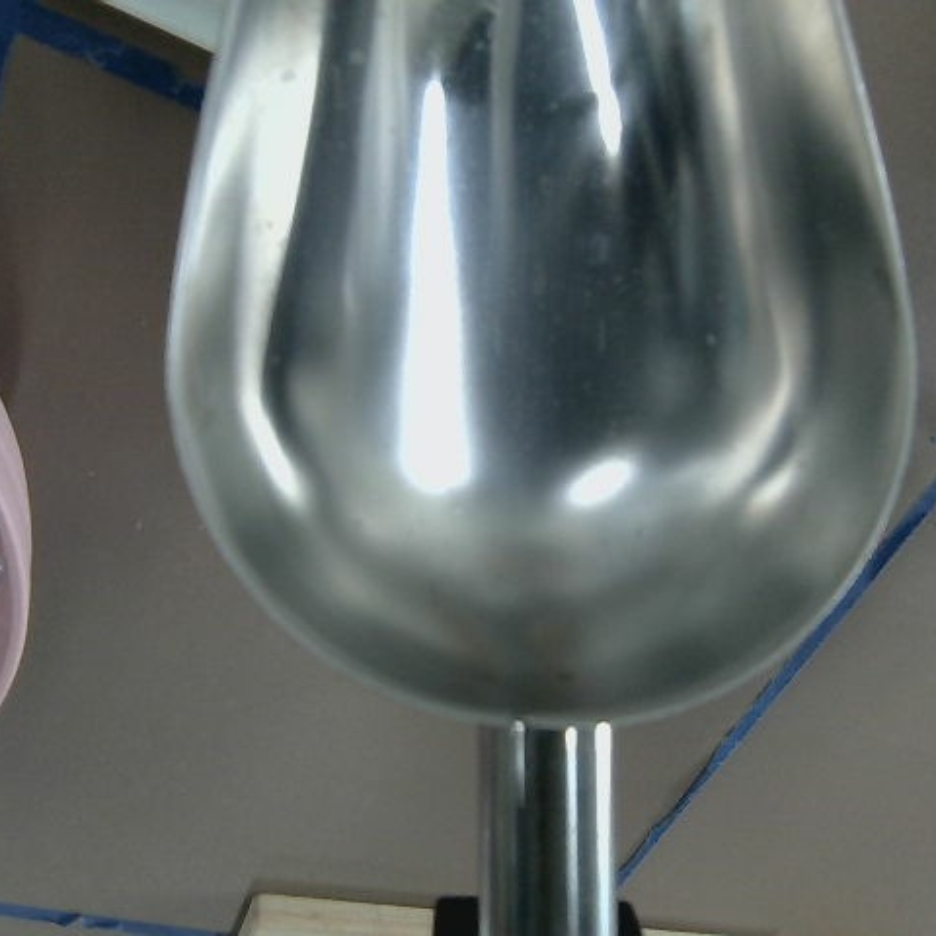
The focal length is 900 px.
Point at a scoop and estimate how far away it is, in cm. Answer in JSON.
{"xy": [541, 351], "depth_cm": 14.7}
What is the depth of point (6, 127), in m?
0.267
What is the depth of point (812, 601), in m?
0.143
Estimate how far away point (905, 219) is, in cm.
32.8
